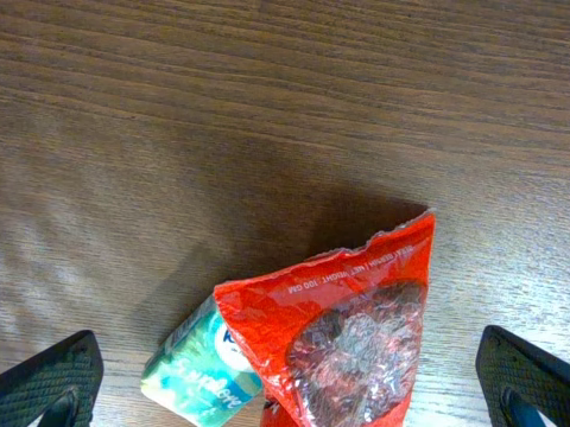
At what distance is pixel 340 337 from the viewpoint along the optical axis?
0.16 meters

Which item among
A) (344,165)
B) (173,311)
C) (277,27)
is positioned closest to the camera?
(277,27)

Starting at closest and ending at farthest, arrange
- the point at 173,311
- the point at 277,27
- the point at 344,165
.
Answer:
the point at 277,27 → the point at 344,165 → the point at 173,311

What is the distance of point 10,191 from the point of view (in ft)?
0.64

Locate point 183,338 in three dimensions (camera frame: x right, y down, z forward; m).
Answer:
(-0.052, 0.064, 0.198)

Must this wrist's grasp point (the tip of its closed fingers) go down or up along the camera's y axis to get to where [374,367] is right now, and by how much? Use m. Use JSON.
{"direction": "down", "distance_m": 0.037}

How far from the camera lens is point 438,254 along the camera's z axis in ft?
0.65

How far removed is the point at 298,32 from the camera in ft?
0.53

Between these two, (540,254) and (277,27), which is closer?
(277,27)

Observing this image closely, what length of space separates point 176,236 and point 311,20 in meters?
0.12

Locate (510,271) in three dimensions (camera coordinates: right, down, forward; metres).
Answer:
(0.118, 0.030, 0.199)

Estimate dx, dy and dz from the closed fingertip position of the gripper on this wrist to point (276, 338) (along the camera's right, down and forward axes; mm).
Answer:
(-4, 16, 57)

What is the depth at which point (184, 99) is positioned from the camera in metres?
0.17

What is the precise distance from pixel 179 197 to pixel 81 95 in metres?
0.06

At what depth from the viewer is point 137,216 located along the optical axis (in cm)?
19.8

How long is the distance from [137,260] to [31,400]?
0.459 ft

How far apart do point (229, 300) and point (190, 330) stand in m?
0.06

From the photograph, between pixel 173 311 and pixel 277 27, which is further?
pixel 173 311

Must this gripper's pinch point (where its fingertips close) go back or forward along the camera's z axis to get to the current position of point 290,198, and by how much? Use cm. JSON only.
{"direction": "forward", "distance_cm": 9.5}

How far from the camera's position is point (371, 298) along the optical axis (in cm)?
16.6

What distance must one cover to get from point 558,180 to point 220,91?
0.16 m

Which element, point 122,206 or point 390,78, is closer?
point 390,78

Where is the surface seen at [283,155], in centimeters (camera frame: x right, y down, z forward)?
(-0.1, -2.7, 18.2)

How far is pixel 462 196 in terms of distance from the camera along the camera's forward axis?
0.18m

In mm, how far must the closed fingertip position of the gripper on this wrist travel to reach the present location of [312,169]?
105

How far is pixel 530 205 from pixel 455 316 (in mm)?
71

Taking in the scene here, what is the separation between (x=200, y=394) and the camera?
0.20 metres
